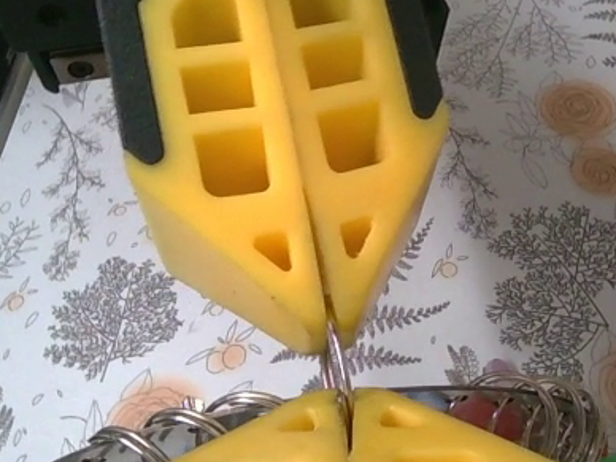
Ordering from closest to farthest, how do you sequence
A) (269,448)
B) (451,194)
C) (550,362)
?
1. (269,448)
2. (550,362)
3. (451,194)

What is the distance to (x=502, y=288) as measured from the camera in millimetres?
264

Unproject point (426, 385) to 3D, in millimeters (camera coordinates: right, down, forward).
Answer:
(47, 61, 248)

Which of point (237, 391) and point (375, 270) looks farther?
point (237, 391)

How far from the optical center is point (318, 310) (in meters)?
0.09

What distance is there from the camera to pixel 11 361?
0.940 ft

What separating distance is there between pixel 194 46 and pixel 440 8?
3.12 inches

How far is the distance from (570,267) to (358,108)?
202 mm

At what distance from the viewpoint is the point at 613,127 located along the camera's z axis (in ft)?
0.98

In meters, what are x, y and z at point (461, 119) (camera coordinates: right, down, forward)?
(0.080, -0.058, 0.319)

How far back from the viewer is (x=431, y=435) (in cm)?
7.6

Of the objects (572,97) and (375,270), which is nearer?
(375,270)

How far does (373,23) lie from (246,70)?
0.072ft

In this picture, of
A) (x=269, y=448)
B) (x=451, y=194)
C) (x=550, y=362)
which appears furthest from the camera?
(x=451, y=194)

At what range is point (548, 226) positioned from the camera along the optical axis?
276 millimetres

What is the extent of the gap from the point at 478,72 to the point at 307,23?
0.26 metres

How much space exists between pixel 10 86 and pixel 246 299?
363 millimetres

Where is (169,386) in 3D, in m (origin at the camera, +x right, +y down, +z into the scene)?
(-0.058, 0.064, 0.266)

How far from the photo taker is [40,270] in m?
0.31

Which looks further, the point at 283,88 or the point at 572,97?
the point at 572,97

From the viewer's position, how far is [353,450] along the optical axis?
0.242ft

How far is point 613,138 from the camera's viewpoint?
29.6 centimetres
